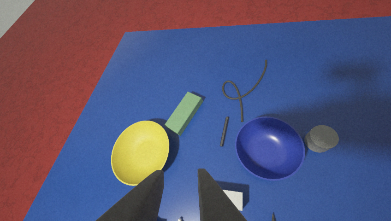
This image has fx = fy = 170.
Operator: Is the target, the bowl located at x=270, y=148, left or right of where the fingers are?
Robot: right
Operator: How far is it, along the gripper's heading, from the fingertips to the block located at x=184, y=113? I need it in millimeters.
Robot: 319 mm
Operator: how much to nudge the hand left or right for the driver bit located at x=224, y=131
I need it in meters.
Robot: right: 0.092 m
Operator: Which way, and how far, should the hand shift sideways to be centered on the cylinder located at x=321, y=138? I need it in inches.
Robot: right: 10.5 in
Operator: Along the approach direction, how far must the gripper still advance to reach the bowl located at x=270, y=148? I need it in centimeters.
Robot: 23.3 cm
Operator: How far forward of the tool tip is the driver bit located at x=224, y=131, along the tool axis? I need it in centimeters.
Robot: 27.9 cm
